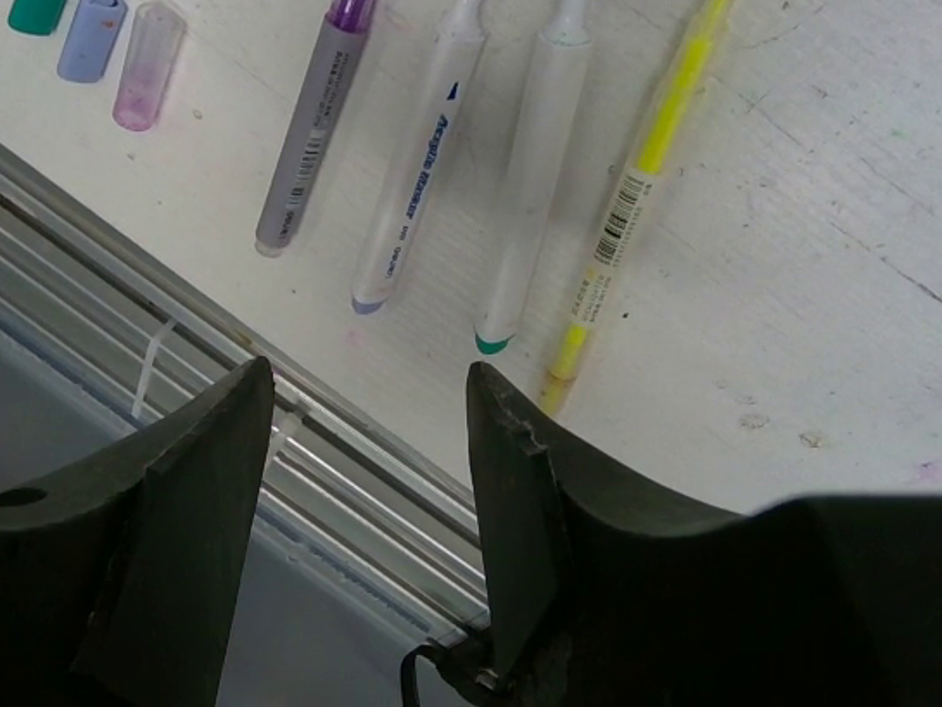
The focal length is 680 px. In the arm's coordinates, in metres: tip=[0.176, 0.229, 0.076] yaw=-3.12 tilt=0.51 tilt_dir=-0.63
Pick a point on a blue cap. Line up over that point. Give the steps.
Blue cap: pixel (102, 11)
Where the gripper would land: (464, 247)
Gap right in the image ≈ -0.112 m
Gap up in the image ≈ 0.058 m
Image right, in the arm's axes = (cos(yaw), sin(yaw)) = (cos(-3.12), sin(-3.12)) = (-1.000, -0.022)
Image up, in the arm's axes = (-sin(yaw), cos(yaw)) = (0.022, -1.000)
Move = gap right · image right + gap up · image up = -0.112 · (-1.000, -0.022) + 0.058 · (0.022, -1.000) = (0.113, -0.056) m
Target = tip + move = (0.176, 0.229) + (0.113, -0.056) = (0.289, 0.173) m
Distance to move = √(0.113² + (-0.056)²) = 0.126 m
Lined up before moving (within 0.02 m)? 0.126 ≥ 0.02, so no
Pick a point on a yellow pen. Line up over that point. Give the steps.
Yellow pen: pixel (678, 89)
Where the gripper would land: (464, 247)
Gap right in the image ≈ 0.048 m
Gap up in the image ≈ 0.055 m
Image right, in the arm's axes = (cos(yaw), sin(yaw)) = (cos(-3.12), sin(-3.12)) = (-1.000, -0.022)
Image up, in the arm's axes = (-sin(yaw), cos(yaw)) = (0.022, -1.000)
Move = gap right · image right + gap up · image up = 0.048 · (-1.000, -0.022) + 0.055 · (0.022, -1.000) = (-0.047, -0.056) m
Target = tip + move = (0.176, 0.229) + (-0.047, -0.056) = (0.129, 0.173) m
Distance to move = √((-0.047)² + (-0.056)²) = 0.073 m
Lined up before moving (within 0.02 m)? 0.073 ≥ 0.02, so no
